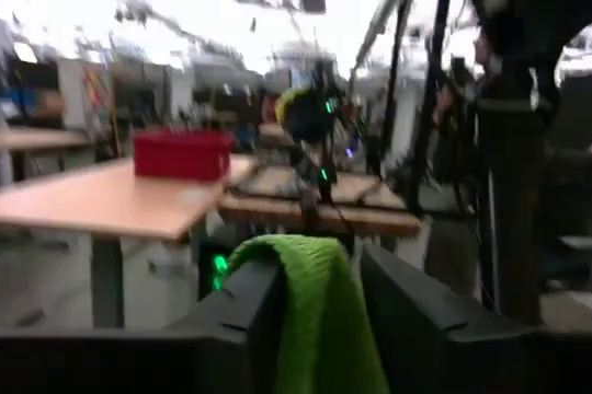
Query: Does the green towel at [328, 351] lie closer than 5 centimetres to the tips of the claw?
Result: Yes
